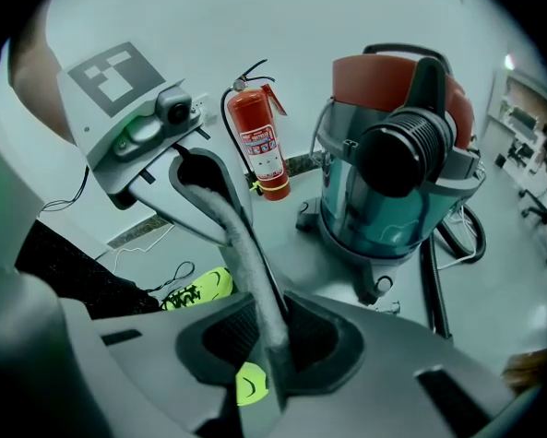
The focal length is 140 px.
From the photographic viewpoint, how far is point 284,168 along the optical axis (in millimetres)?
528

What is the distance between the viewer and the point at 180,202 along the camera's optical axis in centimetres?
9.3

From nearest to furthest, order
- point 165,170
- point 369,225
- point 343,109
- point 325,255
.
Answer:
point 165,170, point 343,109, point 369,225, point 325,255

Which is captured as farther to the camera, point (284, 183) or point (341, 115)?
point (284, 183)

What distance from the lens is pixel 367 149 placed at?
0.072 m

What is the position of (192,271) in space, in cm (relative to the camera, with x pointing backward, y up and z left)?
(-46.6, -20.2, 31.3)

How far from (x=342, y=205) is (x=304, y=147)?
1.487 feet

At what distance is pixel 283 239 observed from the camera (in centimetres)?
46.6

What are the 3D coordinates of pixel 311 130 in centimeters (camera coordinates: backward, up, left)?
(-53.0, 38.1, -16.3)

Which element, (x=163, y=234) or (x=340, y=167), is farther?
(x=163, y=234)

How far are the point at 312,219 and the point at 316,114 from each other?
44.0 cm

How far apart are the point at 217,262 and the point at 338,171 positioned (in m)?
0.469

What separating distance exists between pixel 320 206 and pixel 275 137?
26.8 cm

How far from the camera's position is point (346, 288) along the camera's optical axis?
0.323 metres

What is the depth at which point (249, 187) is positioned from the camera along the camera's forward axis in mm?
659

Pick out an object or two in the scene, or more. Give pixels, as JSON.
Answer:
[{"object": "black ribbed port", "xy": [402, 160]}]

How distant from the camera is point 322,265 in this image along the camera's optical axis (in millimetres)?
379

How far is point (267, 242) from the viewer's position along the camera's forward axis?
0.476 m
